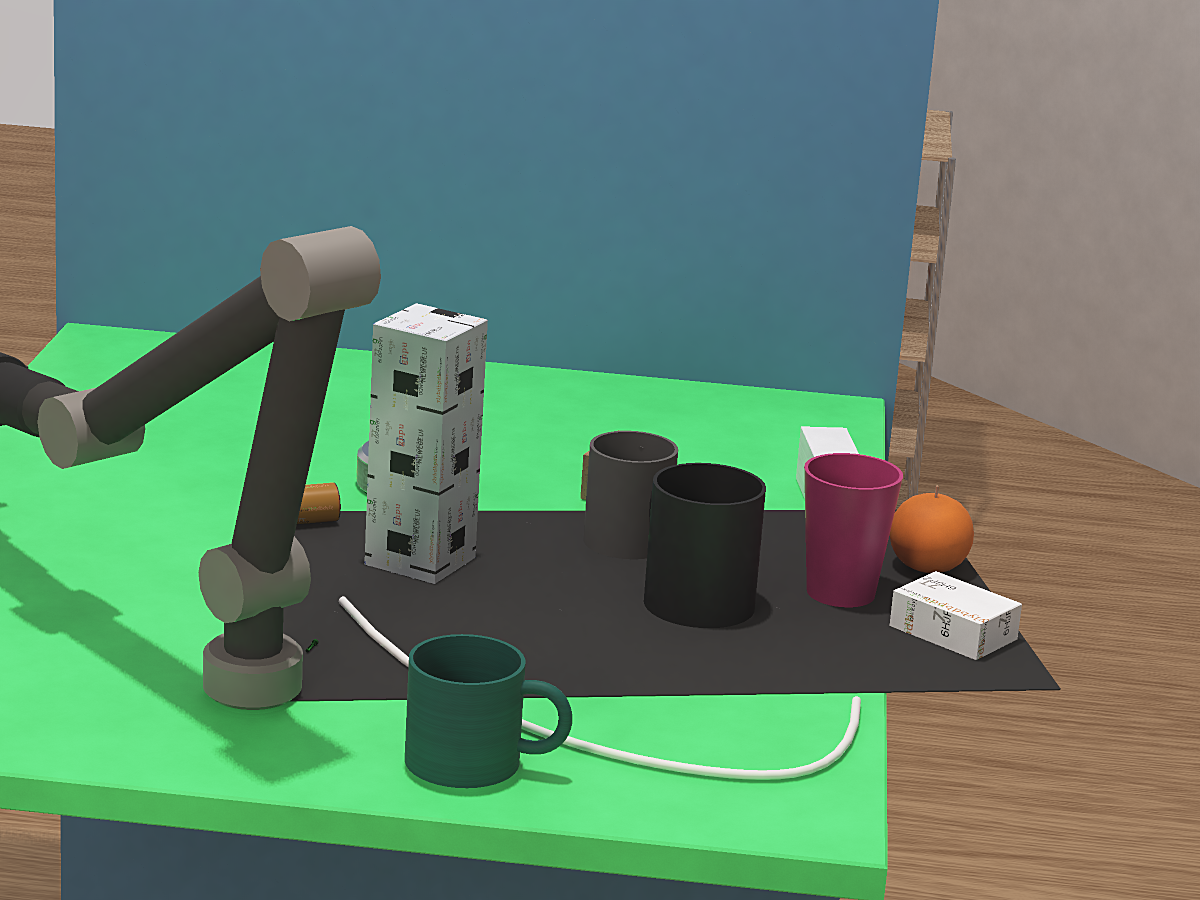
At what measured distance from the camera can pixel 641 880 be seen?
2891 mm

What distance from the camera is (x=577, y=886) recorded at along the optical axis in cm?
290.1

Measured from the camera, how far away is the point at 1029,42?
506.8 cm

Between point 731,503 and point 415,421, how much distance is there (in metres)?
0.26

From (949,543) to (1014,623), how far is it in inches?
4.64

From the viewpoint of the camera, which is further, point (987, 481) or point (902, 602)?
point (987, 481)

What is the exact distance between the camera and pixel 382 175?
264.2 centimetres

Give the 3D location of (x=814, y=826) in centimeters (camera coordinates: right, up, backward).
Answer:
(14.7, -25.9, -184.0)

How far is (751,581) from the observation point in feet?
7.02

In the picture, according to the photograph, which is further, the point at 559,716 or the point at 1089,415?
the point at 1089,415

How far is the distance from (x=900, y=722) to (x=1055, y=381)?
4.596ft

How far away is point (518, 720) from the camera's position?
6.133 feet

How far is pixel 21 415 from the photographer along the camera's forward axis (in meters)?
2.07

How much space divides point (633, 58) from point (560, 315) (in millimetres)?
271

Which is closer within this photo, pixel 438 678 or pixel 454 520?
pixel 438 678

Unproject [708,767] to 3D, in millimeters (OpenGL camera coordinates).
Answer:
(77, -224, -1894)

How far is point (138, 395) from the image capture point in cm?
195.0
